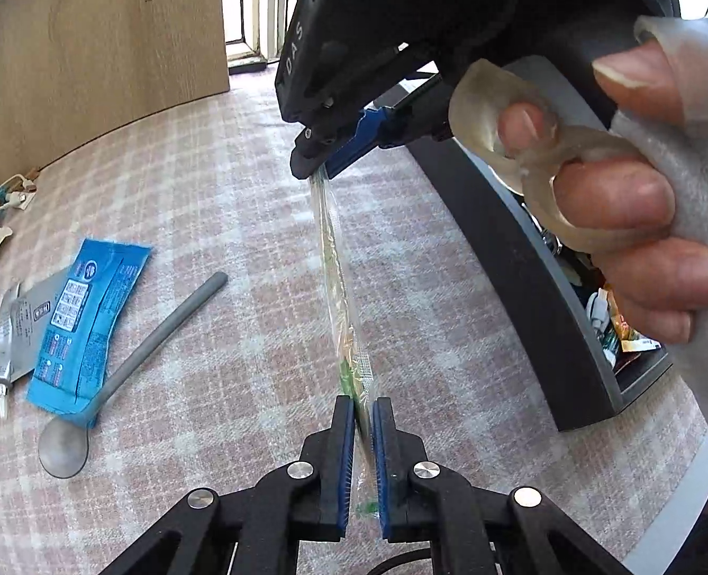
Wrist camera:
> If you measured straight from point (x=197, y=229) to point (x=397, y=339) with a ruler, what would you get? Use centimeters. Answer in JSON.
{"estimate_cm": 14.9}
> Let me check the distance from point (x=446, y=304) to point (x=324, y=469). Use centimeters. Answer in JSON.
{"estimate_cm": 13.2}
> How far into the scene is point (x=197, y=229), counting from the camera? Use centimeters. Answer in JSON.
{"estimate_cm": 20.0}
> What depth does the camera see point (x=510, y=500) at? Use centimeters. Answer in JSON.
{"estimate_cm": 5.8}
